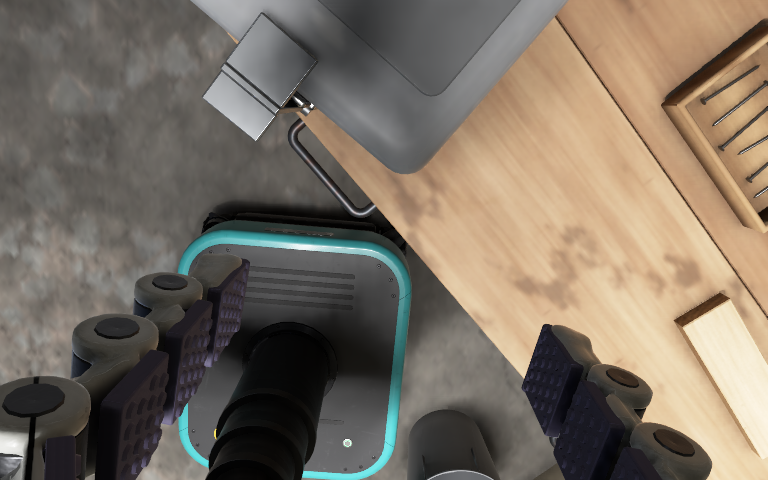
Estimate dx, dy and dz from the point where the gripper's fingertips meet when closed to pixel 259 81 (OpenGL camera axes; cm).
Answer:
(-5.8, 10.0, -9.5)

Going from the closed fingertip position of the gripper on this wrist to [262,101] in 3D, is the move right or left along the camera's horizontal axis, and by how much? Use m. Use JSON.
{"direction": "left", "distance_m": 0.057}

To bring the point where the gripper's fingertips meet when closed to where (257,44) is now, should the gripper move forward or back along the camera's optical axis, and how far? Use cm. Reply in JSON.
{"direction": "forward", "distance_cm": 9.2}

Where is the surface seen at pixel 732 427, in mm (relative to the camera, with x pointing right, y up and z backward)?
(324, -174, -500)

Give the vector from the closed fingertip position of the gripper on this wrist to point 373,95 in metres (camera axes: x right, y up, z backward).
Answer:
(-0.007, 0.096, -0.102)

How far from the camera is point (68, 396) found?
8.3cm

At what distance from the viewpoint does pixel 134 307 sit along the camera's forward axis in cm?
12.4

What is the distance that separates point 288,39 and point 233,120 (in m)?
0.04

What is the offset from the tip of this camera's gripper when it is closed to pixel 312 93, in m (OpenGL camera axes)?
(-0.035, 0.097, -0.104)

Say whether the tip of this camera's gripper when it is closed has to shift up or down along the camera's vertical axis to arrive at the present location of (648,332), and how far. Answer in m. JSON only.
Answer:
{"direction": "down", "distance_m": 0.053}

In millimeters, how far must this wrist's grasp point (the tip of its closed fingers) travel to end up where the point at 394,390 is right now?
1030

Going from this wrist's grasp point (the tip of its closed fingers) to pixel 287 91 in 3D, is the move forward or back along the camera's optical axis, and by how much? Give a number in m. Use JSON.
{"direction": "forward", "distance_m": 0.097}

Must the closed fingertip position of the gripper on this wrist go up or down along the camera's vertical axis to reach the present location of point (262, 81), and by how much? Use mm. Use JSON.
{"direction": "up", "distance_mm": 100}

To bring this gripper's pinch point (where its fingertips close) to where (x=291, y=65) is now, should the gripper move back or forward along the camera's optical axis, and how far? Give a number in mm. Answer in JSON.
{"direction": "forward", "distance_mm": 94}

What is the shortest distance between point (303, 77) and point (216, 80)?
41 mm

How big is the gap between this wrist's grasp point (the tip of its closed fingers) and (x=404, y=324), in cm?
96.6

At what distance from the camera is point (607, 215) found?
44.8cm

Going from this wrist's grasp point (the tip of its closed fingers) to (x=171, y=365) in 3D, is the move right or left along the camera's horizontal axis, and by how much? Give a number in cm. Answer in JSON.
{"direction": "left", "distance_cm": 4.5}

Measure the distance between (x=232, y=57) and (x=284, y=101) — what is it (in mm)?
29

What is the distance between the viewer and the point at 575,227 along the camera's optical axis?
1.477ft
